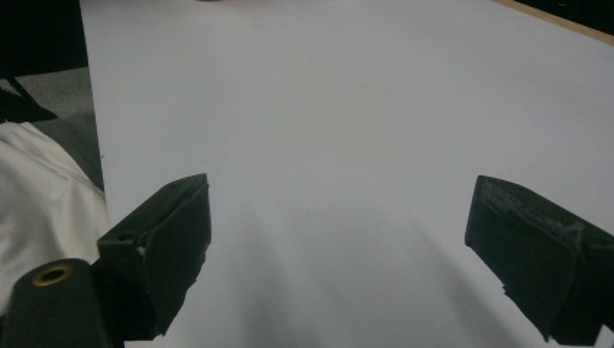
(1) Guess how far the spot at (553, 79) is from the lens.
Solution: About 11.3 inches from the camera.
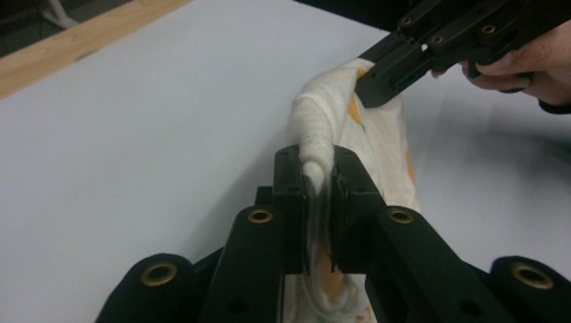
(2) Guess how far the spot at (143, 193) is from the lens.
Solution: About 8.6 inches from the camera.
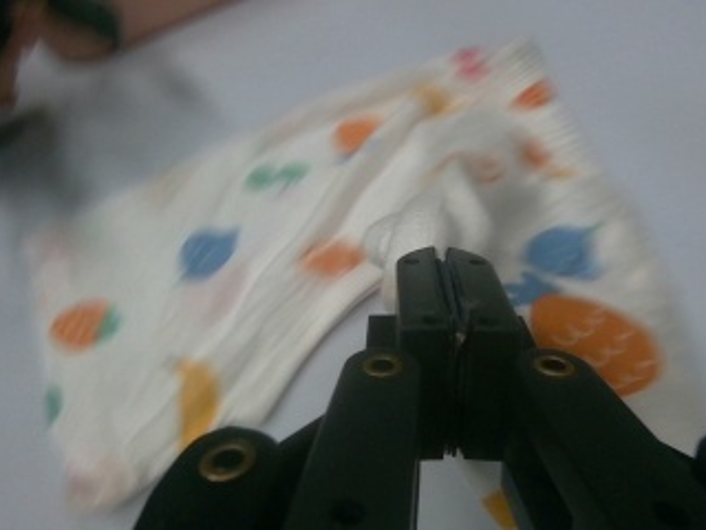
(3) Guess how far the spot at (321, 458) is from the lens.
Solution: About 2.2 inches from the camera.
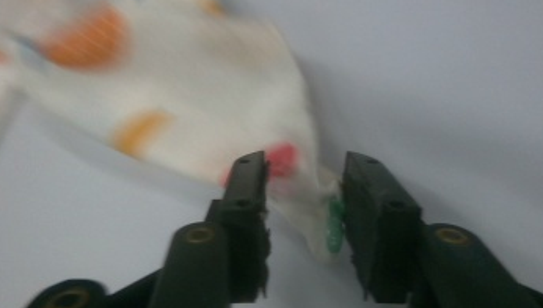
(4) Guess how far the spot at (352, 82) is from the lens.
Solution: About 6.0 inches from the camera.
